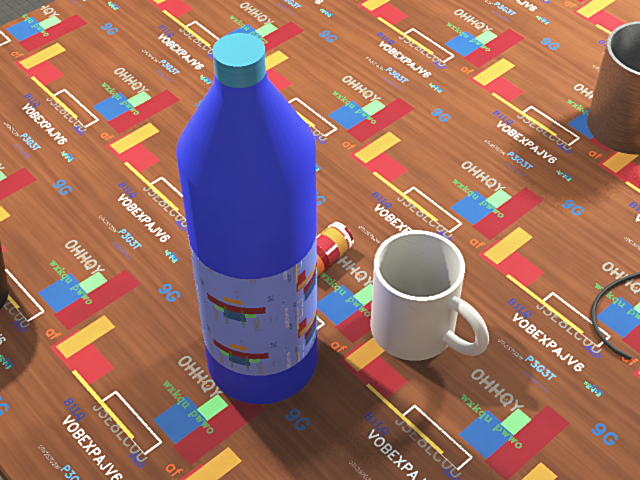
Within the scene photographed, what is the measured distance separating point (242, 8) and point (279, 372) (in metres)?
0.500

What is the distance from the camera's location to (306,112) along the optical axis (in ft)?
3.343

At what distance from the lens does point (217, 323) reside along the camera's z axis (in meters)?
0.737

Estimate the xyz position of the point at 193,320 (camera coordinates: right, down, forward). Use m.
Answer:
(-0.104, 0.066, 0.855)

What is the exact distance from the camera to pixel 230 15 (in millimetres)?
1120

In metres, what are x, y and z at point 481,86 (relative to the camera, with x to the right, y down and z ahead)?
(0.162, -0.154, 1.044)

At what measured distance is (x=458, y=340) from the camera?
812 millimetres

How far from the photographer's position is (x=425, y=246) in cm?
82.2

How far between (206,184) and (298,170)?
0.057 metres

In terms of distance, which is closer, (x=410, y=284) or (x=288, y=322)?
(x=288, y=322)

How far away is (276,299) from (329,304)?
0.536 feet

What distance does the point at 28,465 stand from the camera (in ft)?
2.521

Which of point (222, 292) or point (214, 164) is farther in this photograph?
point (222, 292)

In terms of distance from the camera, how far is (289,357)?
766mm

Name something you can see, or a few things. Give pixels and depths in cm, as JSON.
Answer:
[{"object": "bottle", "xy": [252, 228], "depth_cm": 64.7}]

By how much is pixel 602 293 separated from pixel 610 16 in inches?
15.23

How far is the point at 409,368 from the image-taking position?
824 millimetres

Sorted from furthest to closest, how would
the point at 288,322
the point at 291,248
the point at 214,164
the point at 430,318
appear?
1. the point at 430,318
2. the point at 288,322
3. the point at 291,248
4. the point at 214,164
